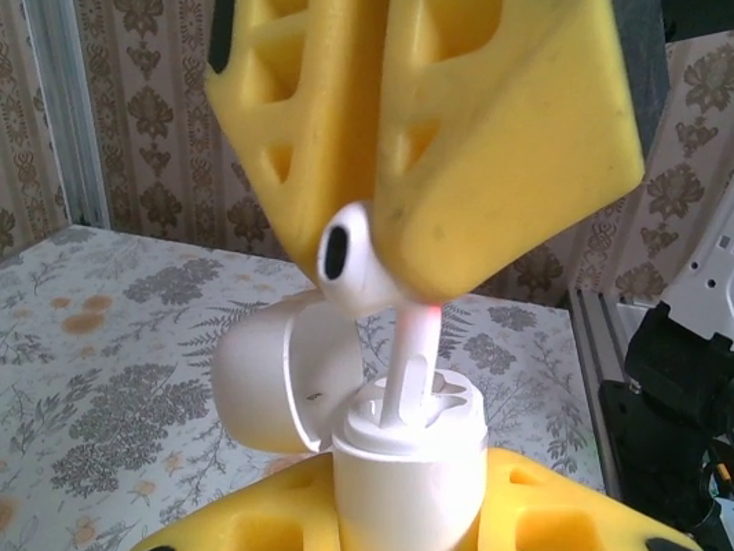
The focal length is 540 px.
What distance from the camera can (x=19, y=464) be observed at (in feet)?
1.369

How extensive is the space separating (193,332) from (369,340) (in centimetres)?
18.9

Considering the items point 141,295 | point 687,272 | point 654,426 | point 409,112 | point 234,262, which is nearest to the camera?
point 409,112

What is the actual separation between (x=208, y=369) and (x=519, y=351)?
33.1cm

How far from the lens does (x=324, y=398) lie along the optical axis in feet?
0.291

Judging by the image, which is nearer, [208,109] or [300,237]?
[300,237]

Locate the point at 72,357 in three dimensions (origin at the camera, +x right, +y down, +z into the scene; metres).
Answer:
(-0.286, 0.080, 0.534)

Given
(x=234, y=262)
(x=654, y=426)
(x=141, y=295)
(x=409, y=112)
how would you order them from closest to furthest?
(x=409, y=112) < (x=654, y=426) < (x=141, y=295) < (x=234, y=262)

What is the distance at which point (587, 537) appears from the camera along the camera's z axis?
0.068m

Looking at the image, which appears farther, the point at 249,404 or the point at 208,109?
the point at 208,109

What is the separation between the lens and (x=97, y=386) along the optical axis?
50.0 cm

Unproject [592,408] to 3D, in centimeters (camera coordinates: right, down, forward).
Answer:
(22.4, 13.2, 51.5)

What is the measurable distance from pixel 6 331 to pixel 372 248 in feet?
2.046

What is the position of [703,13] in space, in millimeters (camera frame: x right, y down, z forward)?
(65, -51, 100)

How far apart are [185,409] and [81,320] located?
19.4 centimetres

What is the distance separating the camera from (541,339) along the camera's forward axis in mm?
617

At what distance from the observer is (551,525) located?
0.229 ft

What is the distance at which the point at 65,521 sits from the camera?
377mm

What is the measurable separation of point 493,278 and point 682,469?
37.9 centimetres

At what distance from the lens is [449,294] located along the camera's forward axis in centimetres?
6.9

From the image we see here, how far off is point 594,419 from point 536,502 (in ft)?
1.596

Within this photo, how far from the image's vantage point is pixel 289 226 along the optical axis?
0.227ft

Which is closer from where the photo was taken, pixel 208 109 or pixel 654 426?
pixel 654 426
